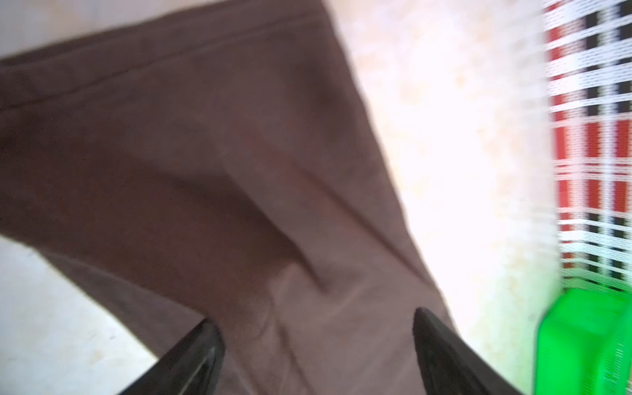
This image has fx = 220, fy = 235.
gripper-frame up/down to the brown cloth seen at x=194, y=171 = Up 0.037 m.
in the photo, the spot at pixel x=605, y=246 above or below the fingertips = Above.
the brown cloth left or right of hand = Left.
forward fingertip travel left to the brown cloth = 0.069 m.
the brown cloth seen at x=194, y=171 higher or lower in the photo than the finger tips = Higher.
